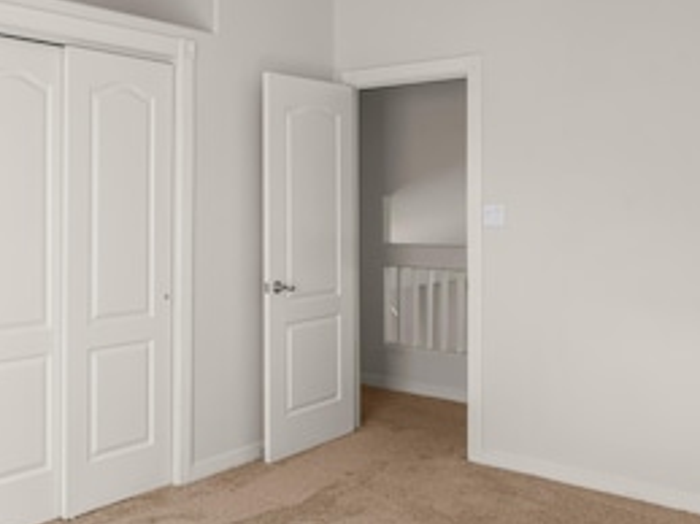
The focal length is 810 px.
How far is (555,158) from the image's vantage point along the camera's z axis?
3999 mm

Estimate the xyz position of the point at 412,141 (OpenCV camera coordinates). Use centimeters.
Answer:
(42, -88, 591)

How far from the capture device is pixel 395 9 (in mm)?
4370

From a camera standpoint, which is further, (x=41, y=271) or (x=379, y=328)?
(x=379, y=328)

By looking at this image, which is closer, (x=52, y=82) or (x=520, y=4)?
(x=52, y=82)

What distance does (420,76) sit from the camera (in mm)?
4354

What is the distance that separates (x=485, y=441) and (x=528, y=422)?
0.25 m

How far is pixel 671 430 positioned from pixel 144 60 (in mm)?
2839

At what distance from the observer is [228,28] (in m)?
3.86

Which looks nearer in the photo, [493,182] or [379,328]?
[493,182]

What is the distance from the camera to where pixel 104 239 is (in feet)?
11.1

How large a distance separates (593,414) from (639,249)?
797 mm

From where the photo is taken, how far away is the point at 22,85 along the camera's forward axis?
3027 millimetres

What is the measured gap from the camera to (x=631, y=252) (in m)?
3.85

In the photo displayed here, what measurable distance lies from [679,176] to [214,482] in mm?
2487

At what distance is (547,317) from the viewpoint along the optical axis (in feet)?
13.4

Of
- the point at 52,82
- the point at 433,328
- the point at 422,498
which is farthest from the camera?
the point at 433,328

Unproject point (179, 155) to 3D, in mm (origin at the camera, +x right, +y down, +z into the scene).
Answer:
(-796, -497, 3635)

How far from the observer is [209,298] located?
12.6ft

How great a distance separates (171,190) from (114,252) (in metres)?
0.42

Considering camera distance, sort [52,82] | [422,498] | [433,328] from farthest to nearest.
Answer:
[433,328] > [422,498] > [52,82]

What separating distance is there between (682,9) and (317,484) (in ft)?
8.70

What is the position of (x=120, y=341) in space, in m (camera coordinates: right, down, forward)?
(-1.02, 0.35, 3.47)
